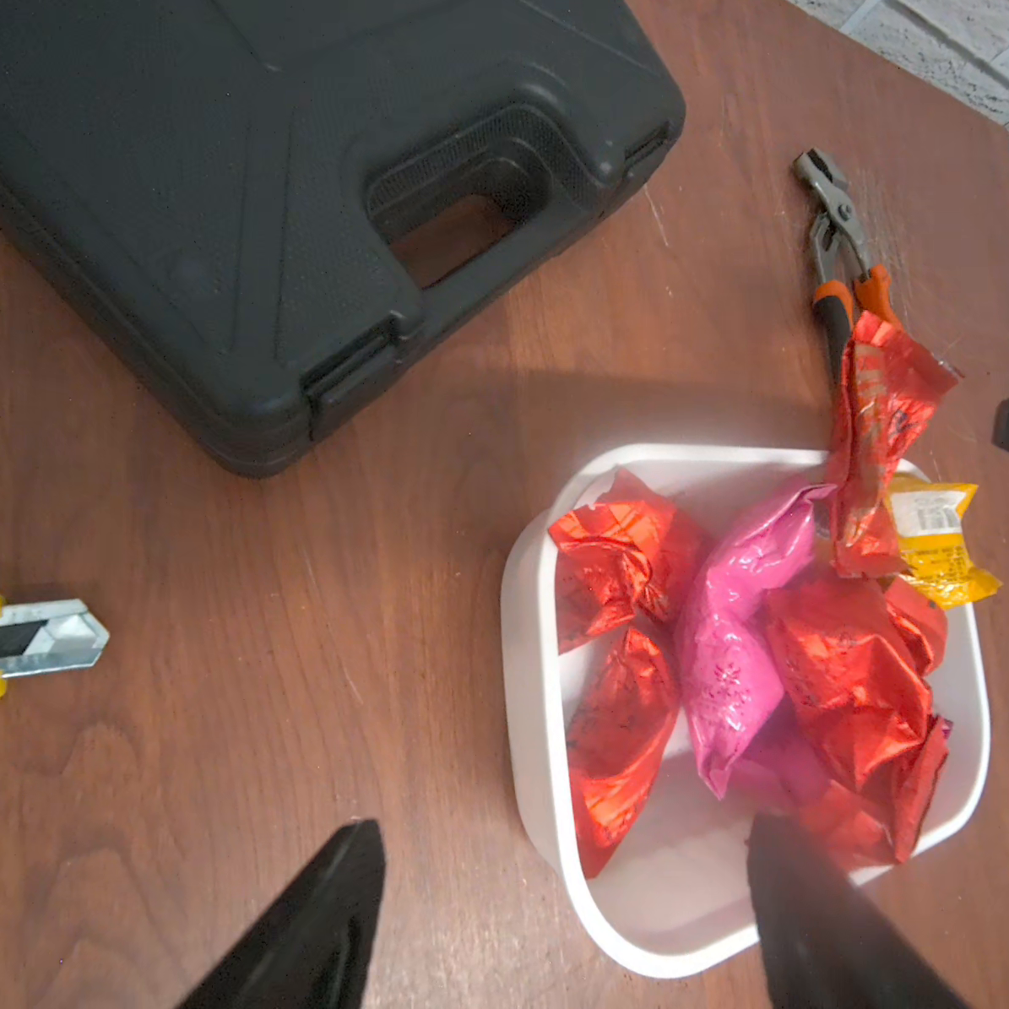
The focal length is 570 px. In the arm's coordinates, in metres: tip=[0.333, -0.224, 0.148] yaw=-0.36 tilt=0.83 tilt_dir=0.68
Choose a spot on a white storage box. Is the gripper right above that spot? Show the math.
White storage box: at (675, 912)
Where the gripper would land: (394, 734)
Error right in the picture: about 0.092 m
Error up in the picture: about -0.057 m
Picture right, in the arm's axes = (cos(yaw), sin(yaw)) = (cos(-0.36), sin(-0.36)) = (0.936, -0.352)
Picture up, in the arm's axes = (-sin(yaw), cos(yaw)) = (0.352, 0.936)
Move = error right * picture right + error up * picture up = 0.092 * (0.936, -0.352) + (-0.057) * (0.352, 0.936) = (0.066, -0.086) m
Goal = tip + move = (0.333, -0.224) + (0.066, -0.086) = (0.399, -0.310) m
Distance to move = sqrt(0.066^2 + (-0.086)^2) = 0.108 m
Lined up (within 0.02 m)? 0.108 >= 0.02, so no
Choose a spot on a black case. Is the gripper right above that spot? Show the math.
Black case: at (208, 152)
Where the gripper would land: (394, 734)
Error right in the picture: about -0.073 m
Error up in the picture: about 0.152 m
Picture right, in the arm's axes = (cos(yaw), sin(yaw)) = (cos(-0.36), sin(-0.36)) = (0.936, -0.352)
Picture up, in the arm's axes = (-sin(yaw), cos(yaw)) = (0.352, 0.936)
Move = error right * picture right + error up * picture up = -0.073 * (0.936, -0.352) + 0.152 * (0.352, 0.936) = (-0.015, 0.168) m
Goal = tip + move = (0.333, -0.224) + (-0.015, 0.168) = (0.318, -0.056) m
Distance to move = sqrt((-0.015)^2 + 0.168^2) = 0.169 m
Lined up (within 0.02 m)? 0.169 >= 0.02, so no
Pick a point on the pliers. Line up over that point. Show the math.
Pliers: at (838, 233)
Where the gripper would land: (394, 734)
Error right in the picture: about 0.281 m
Error up in the picture: about 0.292 m
Picture right, in the arm's axes = (cos(yaw), sin(yaw)) = (cos(-0.36), sin(-0.36)) = (0.936, -0.352)
Picture up, in the arm's axes = (-sin(yaw), cos(yaw)) = (0.352, 0.936)
Move = error right * picture right + error up * picture up = 0.281 * (0.936, -0.352) + 0.292 * (0.352, 0.936) = (0.366, 0.174) m
Goal = tip + move = (0.333, -0.224) + (0.366, 0.174) = (0.699, -0.050) m
Distance to move = sqrt(0.366^2 + 0.174^2) = 0.405 m
Already lined up (within 0.02 m)? 0.405 >= 0.02, so no
